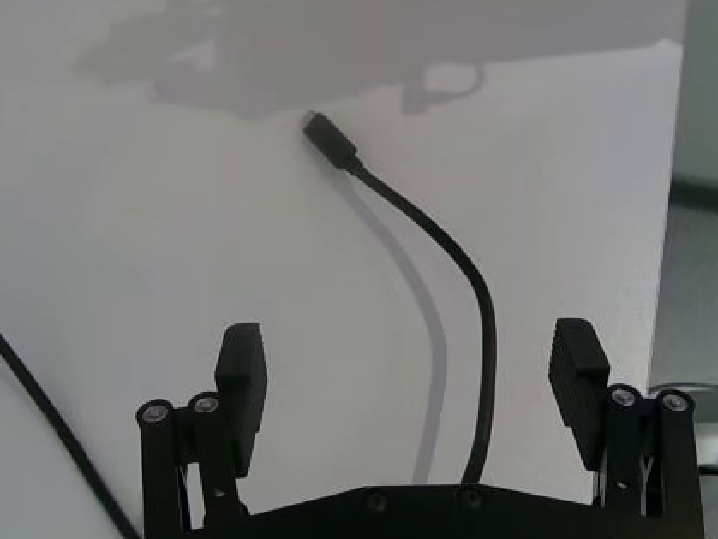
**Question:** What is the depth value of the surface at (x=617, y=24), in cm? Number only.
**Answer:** 43

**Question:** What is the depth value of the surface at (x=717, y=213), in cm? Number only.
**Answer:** 102

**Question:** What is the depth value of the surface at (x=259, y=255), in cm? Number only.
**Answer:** 33

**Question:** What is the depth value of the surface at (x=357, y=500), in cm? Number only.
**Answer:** 12

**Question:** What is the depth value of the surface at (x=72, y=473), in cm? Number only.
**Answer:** 27

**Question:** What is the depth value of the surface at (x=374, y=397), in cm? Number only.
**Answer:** 29

